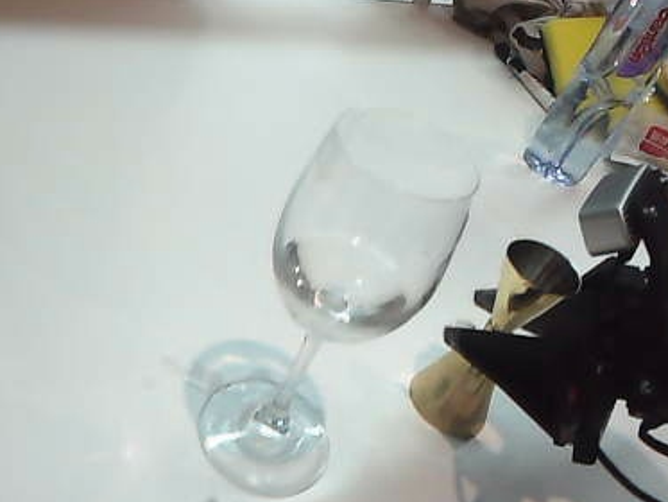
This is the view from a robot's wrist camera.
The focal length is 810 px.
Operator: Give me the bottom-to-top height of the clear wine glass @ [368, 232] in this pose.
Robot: 20.0 centimetres.
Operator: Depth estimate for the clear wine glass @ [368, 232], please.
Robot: 32.1 centimetres.
